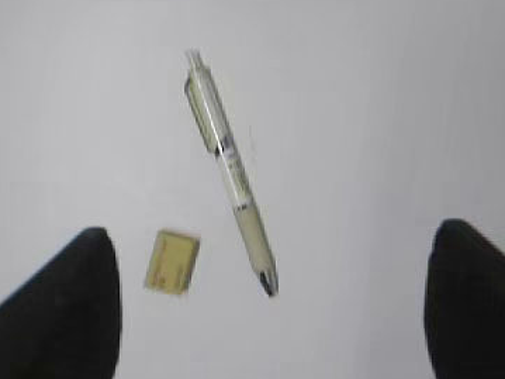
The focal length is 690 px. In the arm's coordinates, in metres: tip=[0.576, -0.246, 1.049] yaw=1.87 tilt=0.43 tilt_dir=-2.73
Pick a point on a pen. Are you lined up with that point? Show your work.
Pen: pixel (203, 96)
Going straight down, the gripper lands at: (290, 178)
Gap right in the picture ≈ -0.048 m
Gap up in the picture ≈ 0.046 m
Picture right, in the arm's axes = (cos(yaw), sin(yaw)) = (cos(1.87), sin(1.87)) = (-0.295, 0.956)
Picture up, in the arm's axes = (-sin(yaw), cos(yaw)) = (-0.956, -0.295)
Move = gap right × picture right + gap up × picture up = -0.048 × (-0.295, 0.956) + 0.046 × (-0.956, -0.295) = (-0.030, -0.059) m
Target = tip + move = (0.576, -0.246) + (-0.030, -0.059) = (0.546, -0.305) m
Distance to move = √((-0.030)² + (-0.059)²) = 0.066 m
Lined up (within 0.02 m)? 0.066 ≥ 0.02, so no
